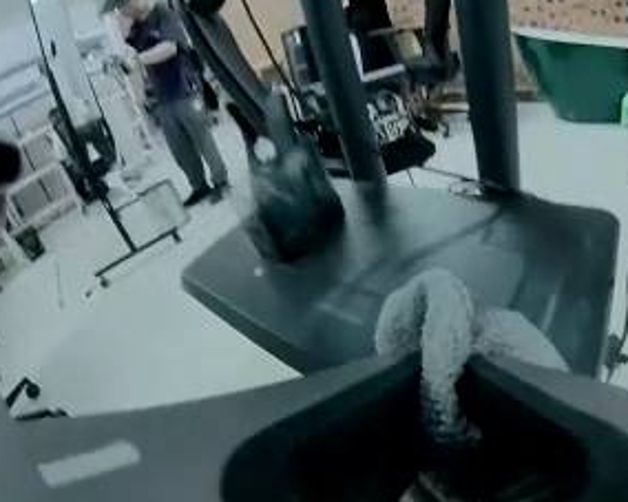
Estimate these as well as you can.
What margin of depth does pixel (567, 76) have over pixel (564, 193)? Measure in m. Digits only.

0.32

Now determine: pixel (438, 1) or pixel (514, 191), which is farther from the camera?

pixel (438, 1)

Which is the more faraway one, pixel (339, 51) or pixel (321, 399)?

pixel (339, 51)

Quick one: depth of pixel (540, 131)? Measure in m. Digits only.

1.78

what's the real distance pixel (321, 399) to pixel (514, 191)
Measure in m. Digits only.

0.31

